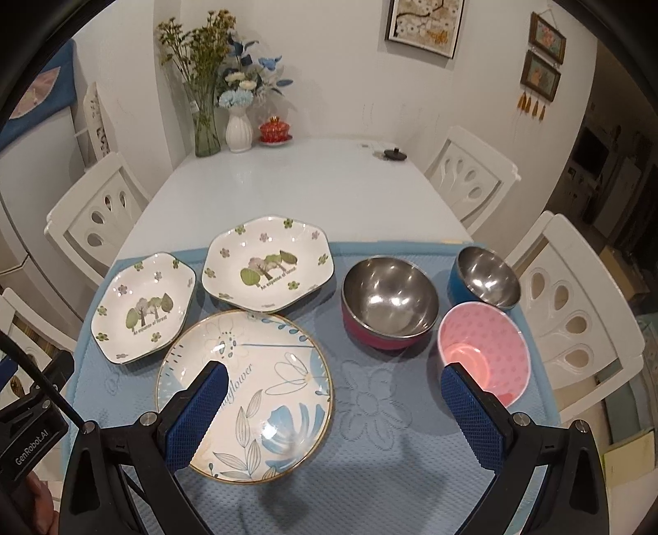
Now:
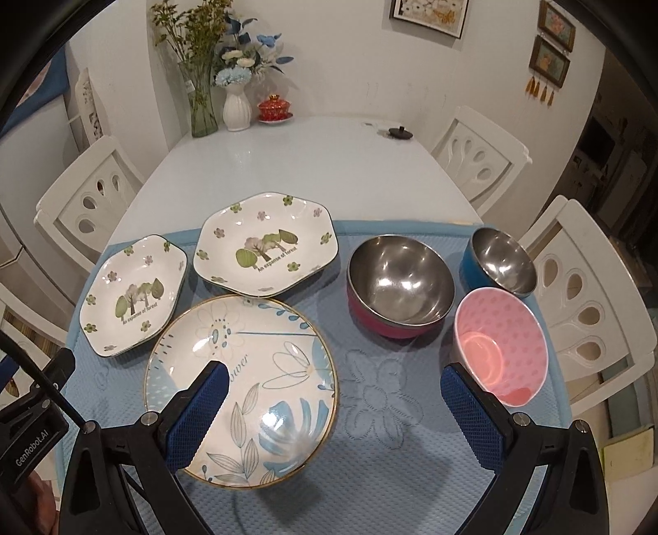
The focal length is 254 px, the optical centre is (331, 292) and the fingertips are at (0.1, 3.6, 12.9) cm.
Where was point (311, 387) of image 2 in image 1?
[309, 393]
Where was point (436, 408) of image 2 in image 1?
[424, 413]
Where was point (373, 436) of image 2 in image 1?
[365, 437]
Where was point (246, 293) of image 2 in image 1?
[250, 309]
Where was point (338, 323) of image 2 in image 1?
[334, 336]
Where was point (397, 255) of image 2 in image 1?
[387, 275]
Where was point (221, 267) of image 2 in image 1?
[227, 284]
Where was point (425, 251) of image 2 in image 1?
[412, 270]
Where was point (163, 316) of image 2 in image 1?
[173, 328]
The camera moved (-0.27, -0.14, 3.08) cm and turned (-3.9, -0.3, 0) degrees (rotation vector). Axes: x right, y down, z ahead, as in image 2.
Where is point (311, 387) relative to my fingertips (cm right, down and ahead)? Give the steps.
Same point in image 1: (309, 393)
Lens distortion: too large to triangulate
Depth ≈ 23.6 cm
Right of the camera ≈ -1.9 cm
Down from the camera ≈ 9.3 cm
From the fingertips = (right, down, depth) - fingertips = (-1.9, 9.3, 23.6) - (0.1, 3.6, 12.9) = (-2.0, 5.7, 10.7) cm
Would closing now pinch that exact spot? no
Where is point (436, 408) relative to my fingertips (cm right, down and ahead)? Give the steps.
Same point in image 1: (424, 413)
Lens distortion: large, but it mostly cancels out here
Without the rotation = (424, 413) rotated by (3.9, 0.3, 0) degrees = (423, 393)
Disparity in y = 393 - 408 = -15 px
Pixels from centre = 393 - 292 = 101 px
Depth = (focal length * move down - pixels from centre * move ahead) / disparity = (254 * (-0.14) - 101 * 3.08) / (-15) = (-35.56 - 311.08) / (-15) = -346.64 / (-15) = 23.1 cm
Right of the camera ≈ 11.1 cm
Down from the camera ≈ 12.3 cm
From the fingertips = (right, down, depth) - fingertips = (11.1, 12.3, 23.1) - (0.1, 3.6, 12.9) = (11.0, 8.7, 10.2) cm
Would closing now pinch that exact spot? no
